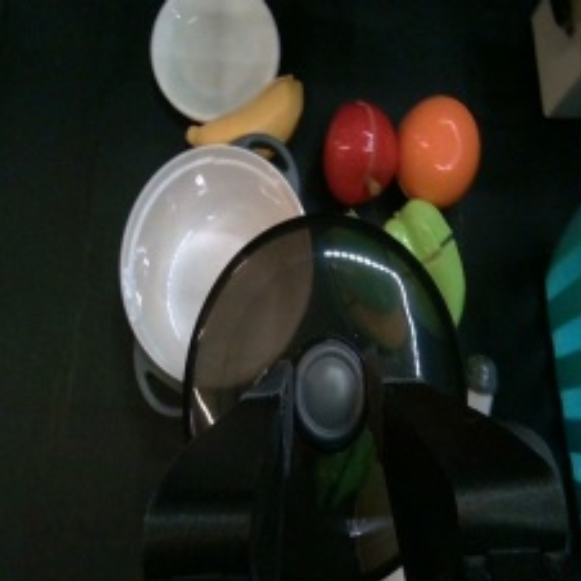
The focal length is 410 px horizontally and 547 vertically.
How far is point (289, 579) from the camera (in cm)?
13.2
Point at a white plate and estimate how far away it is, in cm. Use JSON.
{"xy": [209, 57], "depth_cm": 31.2}
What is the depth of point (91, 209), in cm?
29.0
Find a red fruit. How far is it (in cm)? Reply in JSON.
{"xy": [361, 155], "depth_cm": 26.5}
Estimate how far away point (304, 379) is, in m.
0.12
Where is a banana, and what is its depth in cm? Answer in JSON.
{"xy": [278, 109], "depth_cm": 28.8}
